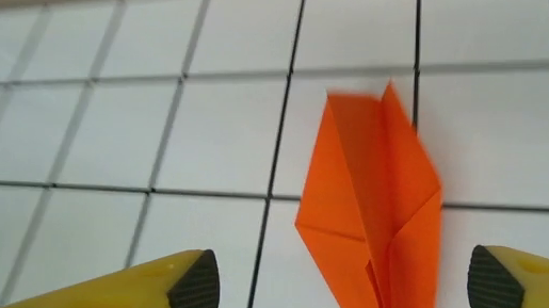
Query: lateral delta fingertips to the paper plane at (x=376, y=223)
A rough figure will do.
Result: 2cm right.
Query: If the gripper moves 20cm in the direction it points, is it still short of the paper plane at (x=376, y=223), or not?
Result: No.
